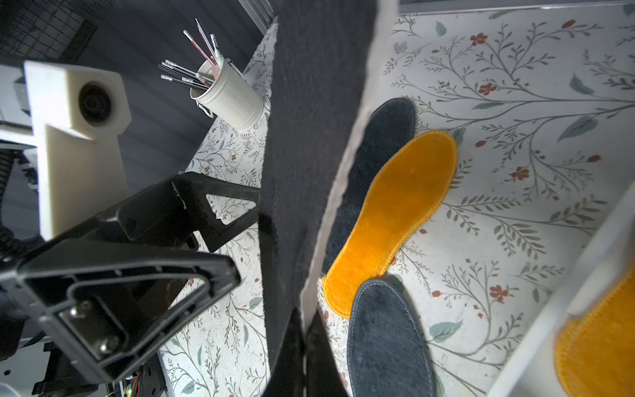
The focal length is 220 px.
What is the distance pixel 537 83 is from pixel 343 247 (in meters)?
0.27

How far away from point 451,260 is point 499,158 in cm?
11.4

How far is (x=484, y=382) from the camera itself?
0.19 m

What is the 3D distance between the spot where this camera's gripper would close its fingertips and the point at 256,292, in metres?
0.28

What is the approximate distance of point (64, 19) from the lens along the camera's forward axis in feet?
1.09

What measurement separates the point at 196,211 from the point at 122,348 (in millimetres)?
89

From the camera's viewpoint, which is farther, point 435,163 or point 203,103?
point 203,103

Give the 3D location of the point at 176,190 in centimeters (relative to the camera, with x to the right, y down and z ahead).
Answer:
(-9.9, -0.3, 16.9)

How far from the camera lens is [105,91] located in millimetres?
124

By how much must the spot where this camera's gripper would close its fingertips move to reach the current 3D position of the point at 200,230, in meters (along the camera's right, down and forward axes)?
(-0.086, -0.024, 0.083)

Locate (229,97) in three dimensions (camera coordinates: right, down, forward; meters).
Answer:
(-0.151, -0.176, 0.431)

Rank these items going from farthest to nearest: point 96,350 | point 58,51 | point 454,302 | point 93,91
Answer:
point 58,51
point 454,302
point 93,91
point 96,350

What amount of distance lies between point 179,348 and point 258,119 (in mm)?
436

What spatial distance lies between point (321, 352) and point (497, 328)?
0.22m

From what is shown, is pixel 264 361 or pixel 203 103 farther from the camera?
pixel 203 103

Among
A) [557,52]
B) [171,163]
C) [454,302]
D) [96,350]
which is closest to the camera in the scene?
[96,350]

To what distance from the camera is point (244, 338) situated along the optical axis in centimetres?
33.3

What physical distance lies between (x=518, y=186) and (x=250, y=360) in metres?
0.38

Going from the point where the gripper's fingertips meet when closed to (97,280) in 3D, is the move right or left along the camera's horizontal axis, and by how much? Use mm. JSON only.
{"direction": "left", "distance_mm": 86}

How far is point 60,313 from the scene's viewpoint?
0.09m

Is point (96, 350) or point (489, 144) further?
point (489, 144)

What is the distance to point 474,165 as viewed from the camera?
0.25 meters

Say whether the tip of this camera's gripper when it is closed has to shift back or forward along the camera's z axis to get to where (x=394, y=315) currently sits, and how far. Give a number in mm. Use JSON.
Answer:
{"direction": "forward", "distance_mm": 138}

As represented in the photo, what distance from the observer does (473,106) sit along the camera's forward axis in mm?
268

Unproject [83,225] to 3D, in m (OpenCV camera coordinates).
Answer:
(-0.122, 0.016, 0.122)

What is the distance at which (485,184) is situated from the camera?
23.7 centimetres

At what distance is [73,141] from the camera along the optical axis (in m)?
0.12
